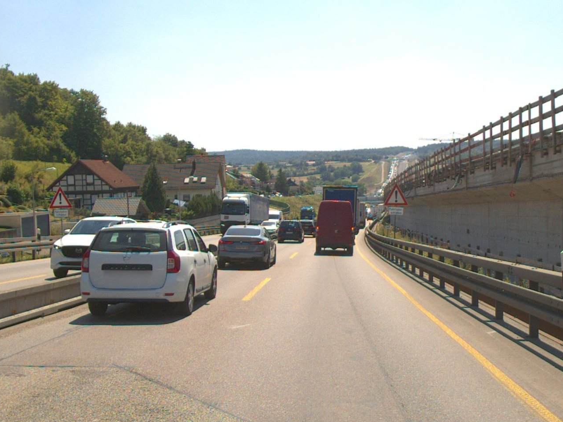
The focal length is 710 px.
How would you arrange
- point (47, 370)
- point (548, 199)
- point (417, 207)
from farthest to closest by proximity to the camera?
1. point (417, 207)
2. point (548, 199)
3. point (47, 370)

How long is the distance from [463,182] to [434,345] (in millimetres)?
24665

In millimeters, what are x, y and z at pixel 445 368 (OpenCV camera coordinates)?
(1769, 1616, 7568)

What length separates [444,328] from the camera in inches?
417

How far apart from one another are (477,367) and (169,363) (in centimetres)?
334

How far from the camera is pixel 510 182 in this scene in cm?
2450

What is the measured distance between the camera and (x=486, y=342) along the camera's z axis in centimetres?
927

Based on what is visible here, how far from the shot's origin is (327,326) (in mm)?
10627

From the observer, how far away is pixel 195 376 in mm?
7241

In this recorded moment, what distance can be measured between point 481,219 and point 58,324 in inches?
1032

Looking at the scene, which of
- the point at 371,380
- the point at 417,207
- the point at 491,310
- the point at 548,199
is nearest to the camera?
the point at 371,380

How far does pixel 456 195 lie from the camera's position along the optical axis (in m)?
36.8

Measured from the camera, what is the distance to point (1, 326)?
10311mm

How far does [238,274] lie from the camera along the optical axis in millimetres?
21306

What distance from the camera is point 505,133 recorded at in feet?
81.1

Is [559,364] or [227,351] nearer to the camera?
[559,364]

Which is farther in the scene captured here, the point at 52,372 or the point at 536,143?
the point at 536,143

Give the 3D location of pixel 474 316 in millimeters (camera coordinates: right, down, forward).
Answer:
(3312, 1730, 12078)

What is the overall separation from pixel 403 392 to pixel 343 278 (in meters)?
13.9

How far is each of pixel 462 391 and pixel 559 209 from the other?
1754cm

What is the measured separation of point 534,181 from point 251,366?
16.7m

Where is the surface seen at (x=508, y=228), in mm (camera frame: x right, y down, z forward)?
(9326, 683, 28770)

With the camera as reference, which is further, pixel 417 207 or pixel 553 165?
pixel 417 207
